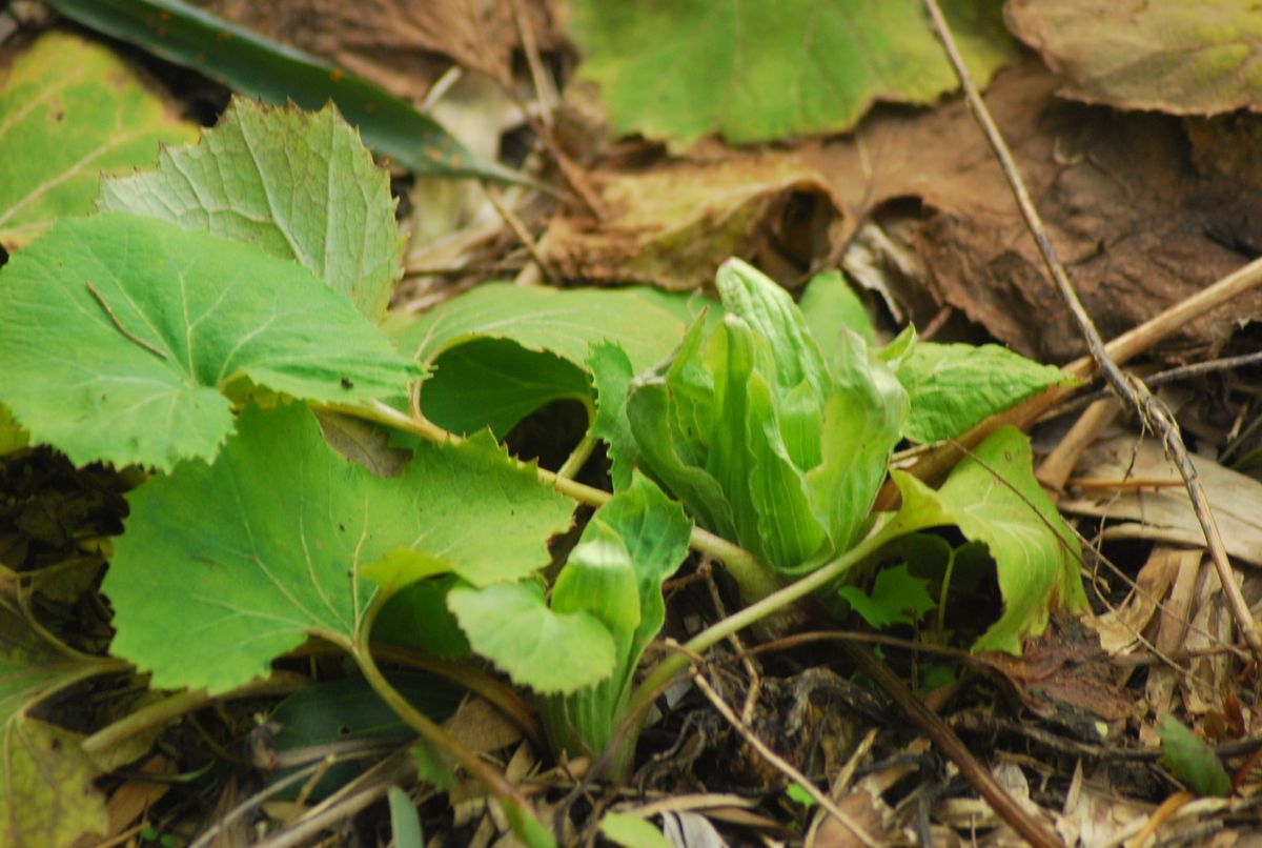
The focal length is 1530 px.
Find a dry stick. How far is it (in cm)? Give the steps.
Position in the image: (520, 231)
Endpoints: (482, 182), (555, 280)
Apparent size = sqrt((555 - 482)^2 + (280 - 182)^2) = 122 px
Actual size: about 4.5 cm
Distance from the camera = focal length * actual size / apparent size = 1530 * 4.5 / 122 = 56.4 cm
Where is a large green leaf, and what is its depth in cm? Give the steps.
Position in the image: (304, 545)
Endpoints: (112, 594), (543, 485)
Apparent size = sqrt((543 - 112)^2 + (594 - 485)^2) = 445 px
Actual size: about 11.5 cm
Distance from the camera = focal length * actual size / apparent size = 1530 * 11.5 / 445 = 39.5 cm
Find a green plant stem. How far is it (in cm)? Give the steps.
Position in the image: (583, 495)
Endpoints: (326, 408), (780, 586)
Apparent size = sqrt((780 - 326)^2 + (586 - 408)^2) = 488 px
Actual size: about 13.7 cm
Distance from the camera = focal length * actual size / apparent size = 1530 * 13.7 / 488 = 43.0 cm
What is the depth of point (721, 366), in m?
0.423
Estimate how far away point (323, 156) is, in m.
0.451
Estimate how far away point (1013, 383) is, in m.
0.432
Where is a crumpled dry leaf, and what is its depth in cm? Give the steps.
Position in the image: (696, 220)
Endpoints: (541, 247), (835, 197)
Apparent size = sqrt((835 - 541)^2 + (247 - 197)^2) = 298 px
Actual size: about 10.8 cm
Distance from the camera = focal length * actual size / apparent size = 1530 * 10.8 / 298 = 55.4 cm
